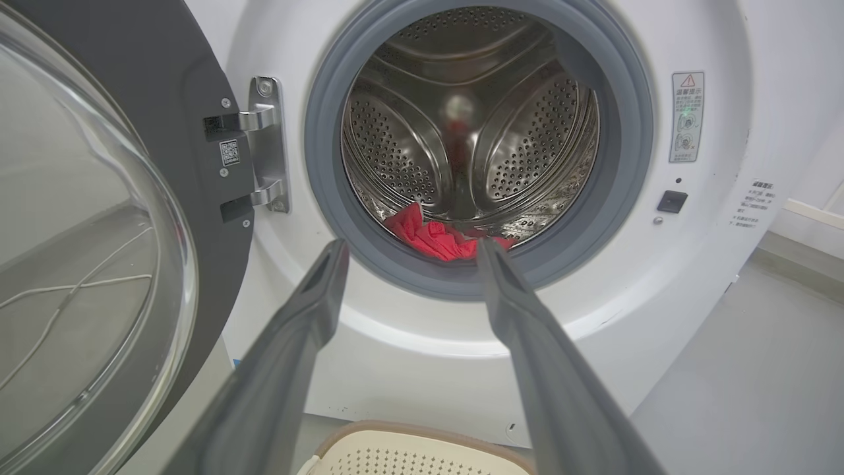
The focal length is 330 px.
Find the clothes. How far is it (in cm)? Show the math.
Pixel: (431, 237)
Endpoints: (421, 252), (440, 222)
Size in the image = √((440 - 421)² + (252 - 222)²) = 36 px
Physical size ≈ 5.1 cm
Depth = focal length × physical size / size in the image = 330 × 5.1 / 36 = 46.7 cm
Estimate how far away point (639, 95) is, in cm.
27.8
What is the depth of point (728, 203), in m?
0.297
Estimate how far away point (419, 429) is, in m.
0.433
